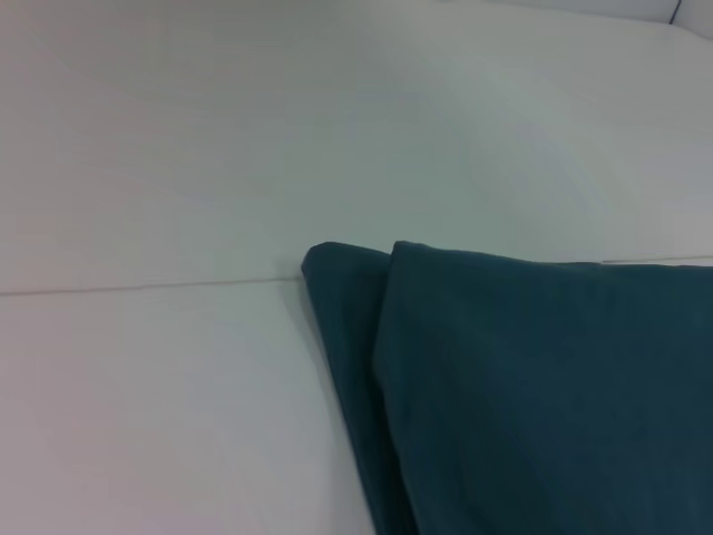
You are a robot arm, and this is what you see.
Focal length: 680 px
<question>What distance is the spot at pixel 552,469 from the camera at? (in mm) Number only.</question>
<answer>260</answer>
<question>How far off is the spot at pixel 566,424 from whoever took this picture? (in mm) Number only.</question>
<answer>284</answer>
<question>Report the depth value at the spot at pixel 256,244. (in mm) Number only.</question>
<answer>358</answer>
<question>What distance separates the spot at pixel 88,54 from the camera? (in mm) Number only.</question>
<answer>529</answer>
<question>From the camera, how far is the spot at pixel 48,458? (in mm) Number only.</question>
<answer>234</answer>
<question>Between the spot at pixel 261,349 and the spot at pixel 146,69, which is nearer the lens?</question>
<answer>spot at pixel 261,349</answer>
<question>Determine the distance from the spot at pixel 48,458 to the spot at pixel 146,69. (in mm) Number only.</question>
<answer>369</answer>
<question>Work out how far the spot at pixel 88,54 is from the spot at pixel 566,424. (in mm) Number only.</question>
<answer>445</answer>
